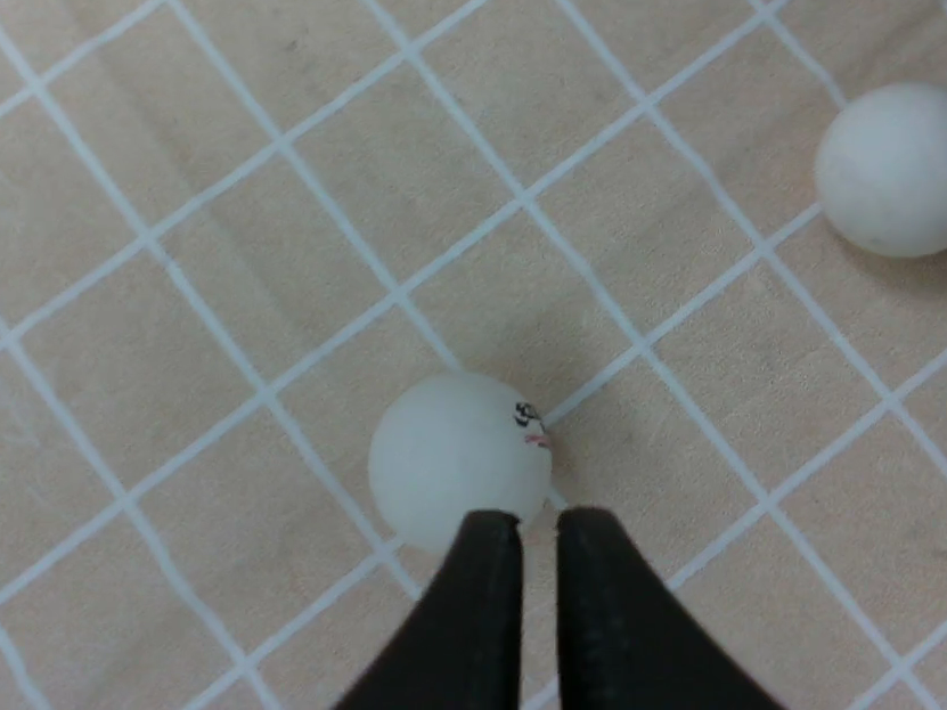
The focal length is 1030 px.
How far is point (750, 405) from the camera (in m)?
0.251
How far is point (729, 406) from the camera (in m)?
0.251
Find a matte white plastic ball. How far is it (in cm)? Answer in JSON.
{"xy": [908, 166], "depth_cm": 22.6}
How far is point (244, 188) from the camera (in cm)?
25.5
